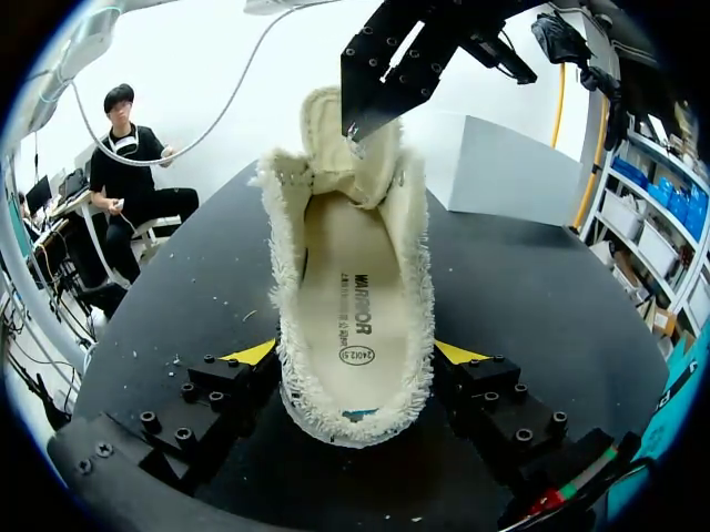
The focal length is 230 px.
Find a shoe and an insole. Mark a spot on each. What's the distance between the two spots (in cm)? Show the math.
Shoe: pixel (344, 204), depth ~ 18.0 cm
Insole: pixel (351, 302), depth ~ 13.5 cm
Difference in the image plane ~ 6.9 cm
Depth difference = 18.0 - 13.5 = 4.5 cm
Distance = sqrt(difference in the image plane**2 + depth difference**2) = sqrt(6.9**2 + 4.5**2) = 8.2 cm
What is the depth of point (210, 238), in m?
0.22
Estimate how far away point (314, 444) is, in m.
0.09
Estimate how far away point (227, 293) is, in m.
0.16
